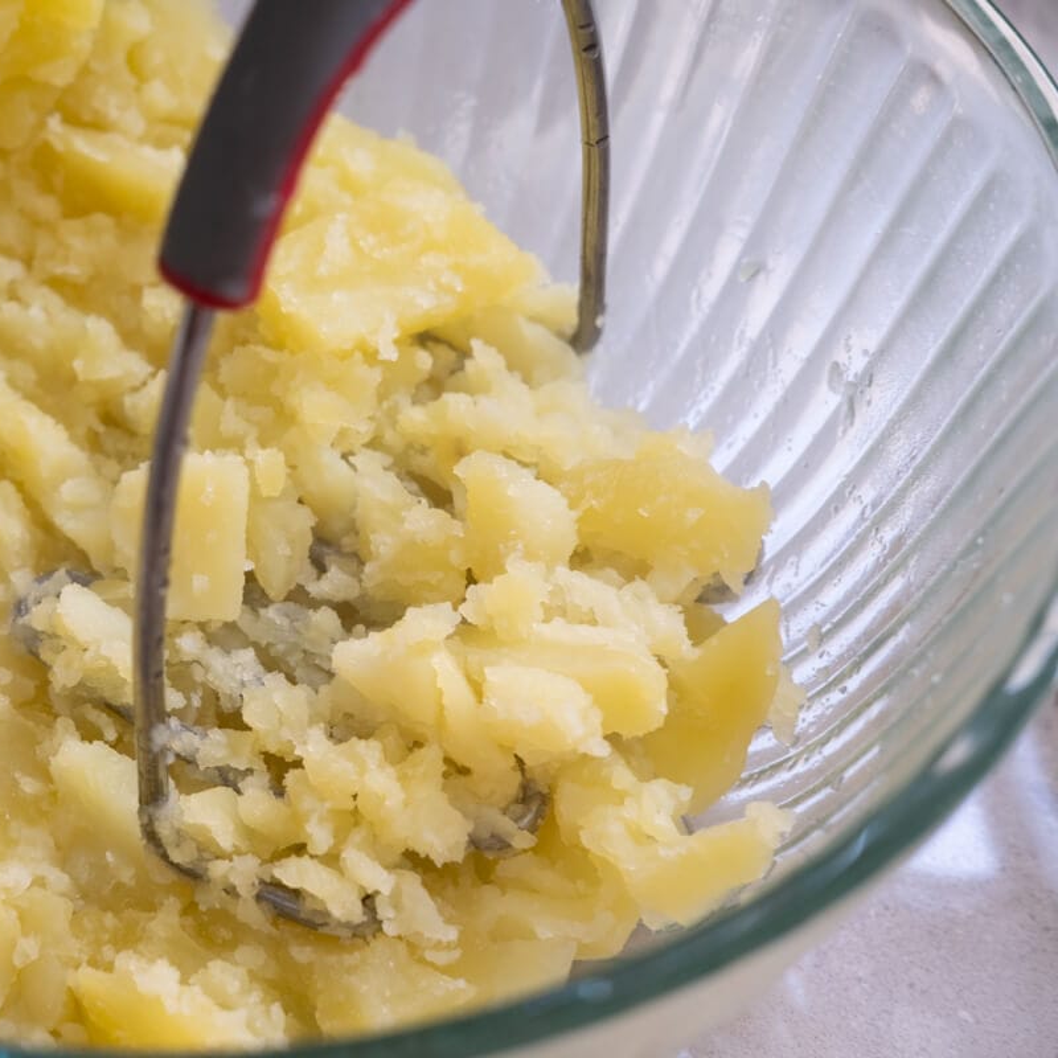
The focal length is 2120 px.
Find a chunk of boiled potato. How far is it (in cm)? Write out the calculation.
Position in the image: (385, 270)
Edge pixels: (258, 302), (509, 241)
Size in pixels = √((509 - 258)² + (302 - 241)²) = 258 px
Actual size ≈ 4.0 cm
Depth = focal length × actual size / size in pixels = 2120 × 4.0 / 258 = 32.9 cm
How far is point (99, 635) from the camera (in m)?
0.30
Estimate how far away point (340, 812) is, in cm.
28.9
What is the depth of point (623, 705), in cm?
28.6
